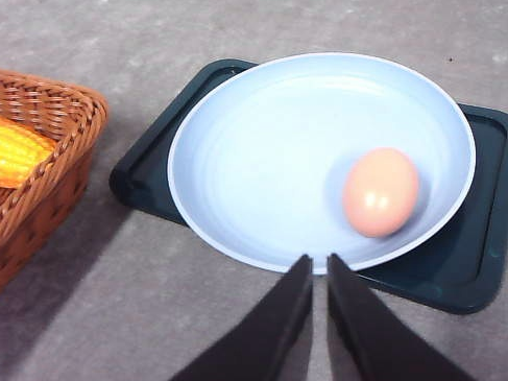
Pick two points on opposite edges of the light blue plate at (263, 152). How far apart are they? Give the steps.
Physical size ≈ 19.3 cm
Opposite edges: (168, 163), (474, 163)
Size in pixels = 474 − 168 = 306 px
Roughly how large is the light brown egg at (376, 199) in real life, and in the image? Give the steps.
Physical size ≈ 5.4 cm
Opposite edges: (360, 233), (401, 152)
Size in pixels = √((401 − 360)² + (233 − 152)²) = 91 px
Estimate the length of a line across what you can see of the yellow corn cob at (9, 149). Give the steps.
Physical size ≈ 4.2 cm
Opposite edges: (0, 186), (16, 123)
Size in pixels = √((16 − 0)² + (186 − 123)²) = 65 px
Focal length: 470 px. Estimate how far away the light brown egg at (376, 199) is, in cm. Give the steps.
Depth = focal length × physical size / size in pixels = 470 × 5.4 / 91 = 27.9 cm
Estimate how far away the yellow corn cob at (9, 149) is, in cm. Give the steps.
Depth = focal length × physical size / size in pixels = 470 × 4.2 / 65 = 30.4 cm
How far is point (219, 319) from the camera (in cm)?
26.6
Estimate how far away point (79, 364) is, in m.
0.254
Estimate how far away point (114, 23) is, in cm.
49.2
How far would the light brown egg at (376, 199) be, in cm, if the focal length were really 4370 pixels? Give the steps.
Depth = focal length × physical size / size in pixels = 4370 × 5.4 / 91 = 259.3 cm
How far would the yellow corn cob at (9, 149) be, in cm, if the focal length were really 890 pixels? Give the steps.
Depth = focal length × physical size / size in pixels = 890 × 4.2 / 65 = 57.5 cm
